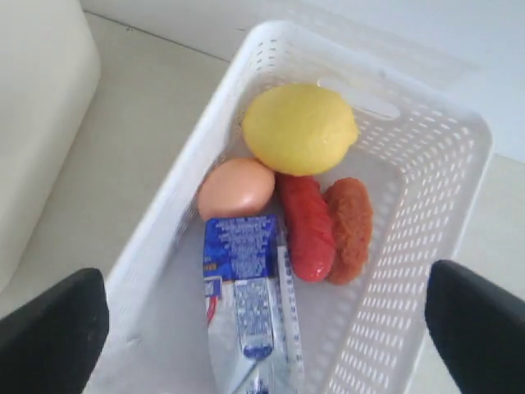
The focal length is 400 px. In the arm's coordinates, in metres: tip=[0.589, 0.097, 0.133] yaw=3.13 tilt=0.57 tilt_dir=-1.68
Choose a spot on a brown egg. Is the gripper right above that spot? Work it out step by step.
Brown egg: at (238, 189)
Where the gripper would land: (247, 281)
Gap right in the image ≈ -0.007 m
Gap up in the image ≈ 0.054 m
Image right, in the arm's axes = (cos(yaw), sin(yaw)) = (cos(3.13), sin(3.13)) = (-1.000, 0.012)
Image up, in the arm's axes = (-sin(yaw), cos(yaw)) = (-0.012, -1.000)
Move = gap right × image right + gap up × image up = -0.007 × (-1.000, 0.012) + 0.054 × (-0.012, -1.000) = (0.006, -0.054) m
New position = tip + move = (0.589, 0.097) + (0.006, -0.054) = (0.595, 0.043) m
Distance to move = √(0.006² + (-0.054)²) = 0.054 m
Lined up (within 0.02 m)? 0.054 ≥ 0.02, so no
